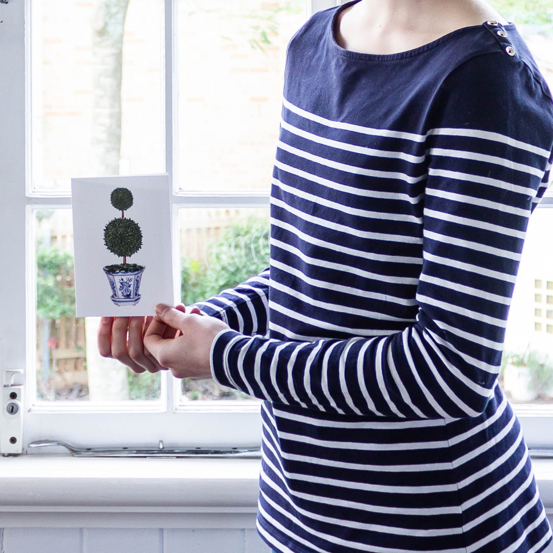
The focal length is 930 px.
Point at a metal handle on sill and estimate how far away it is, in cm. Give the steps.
Position in the image: (151, 451)
Opposite edges: (29, 446), (259, 454)
Size in the image = sqrt((259 - 29)**2 + (454 - 446)**2) = 230 px
Actual size ~ 40.6 cm
Depth = focal length * actual size / size in the image = 930 * 40.6 / 230 = 164.2 cm
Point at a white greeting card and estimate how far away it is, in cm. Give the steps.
Position in the image: (122, 245)
Opposite edges: (121, 316), (122, 176)
Size in the image = sqrt((122 - 121)**2 + (316 - 176)**2) = 140 px
Actual size ~ 18.3 cm
Depth = focal length * actual size / size in the image = 930 * 18.3 / 140 = 121.6 cm
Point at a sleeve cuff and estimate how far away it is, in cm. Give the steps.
Position in the image: (222, 357)
Opposite edges: (220, 384), (225, 328)
Size in the image = sqrt((225 - 220)**2 + (384 - 328)**2) = 56 px
Actual size ~ 6.5 cm
Depth = focal length * actual size / size in the image = 930 * 6.5 / 56 = 107.9 cm
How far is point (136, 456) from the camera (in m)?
1.621
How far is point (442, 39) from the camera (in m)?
1.015
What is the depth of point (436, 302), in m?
0.981
